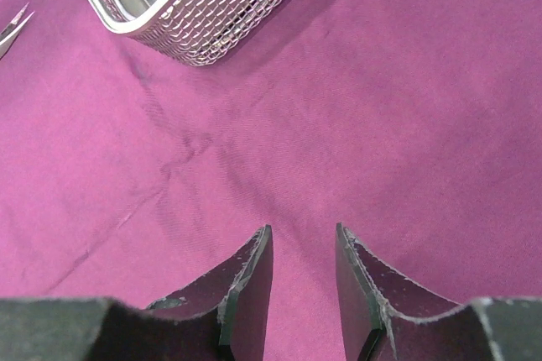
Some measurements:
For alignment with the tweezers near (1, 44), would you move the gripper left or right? Left
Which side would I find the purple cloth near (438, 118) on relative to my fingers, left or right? Right
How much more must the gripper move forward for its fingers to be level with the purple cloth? 7.1 cm
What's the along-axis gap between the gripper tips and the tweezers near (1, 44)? 25.4 cm
